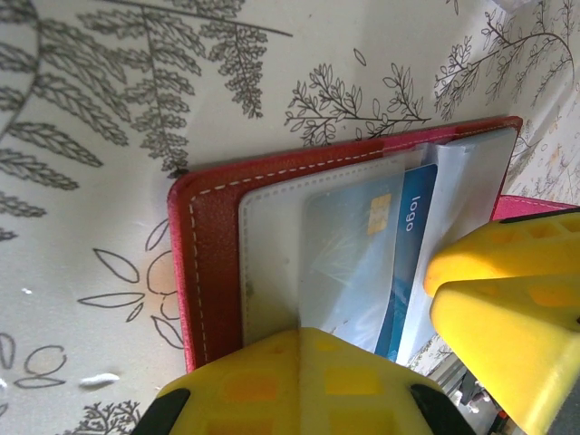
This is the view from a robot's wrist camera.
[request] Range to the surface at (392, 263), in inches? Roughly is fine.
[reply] 5 in.
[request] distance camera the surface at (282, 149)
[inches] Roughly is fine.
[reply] Close to 3 in.
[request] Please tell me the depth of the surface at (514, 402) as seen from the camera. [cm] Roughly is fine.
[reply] About 9 cm from the camera.
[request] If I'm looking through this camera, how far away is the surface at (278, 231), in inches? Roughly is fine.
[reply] Maybe 3 in.
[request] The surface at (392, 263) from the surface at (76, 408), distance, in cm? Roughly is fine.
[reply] I'd say 9 cm.
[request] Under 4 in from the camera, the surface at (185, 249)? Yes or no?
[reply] Yes
